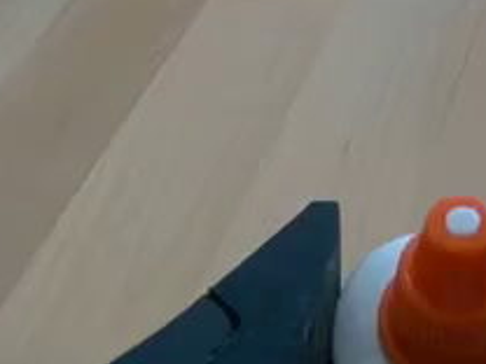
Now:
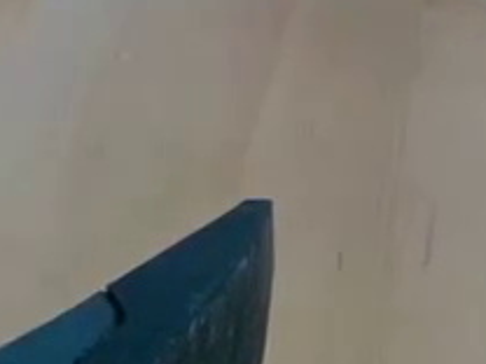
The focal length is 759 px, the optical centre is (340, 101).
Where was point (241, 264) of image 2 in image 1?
on the gripper
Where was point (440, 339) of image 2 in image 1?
out of view
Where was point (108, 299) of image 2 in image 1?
on the gripper
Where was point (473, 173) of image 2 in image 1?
out of view
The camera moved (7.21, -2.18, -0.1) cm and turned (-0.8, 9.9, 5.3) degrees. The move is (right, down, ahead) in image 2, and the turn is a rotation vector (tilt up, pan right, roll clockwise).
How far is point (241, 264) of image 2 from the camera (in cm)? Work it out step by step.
In image 1: it moves with the camera, so can't triangulate
Depth by eye ≈ 8.5 cm
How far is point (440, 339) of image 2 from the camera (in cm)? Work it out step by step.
In image 1: out of view, so can't triangulate
Depth by eye ≈ 20.4 cm
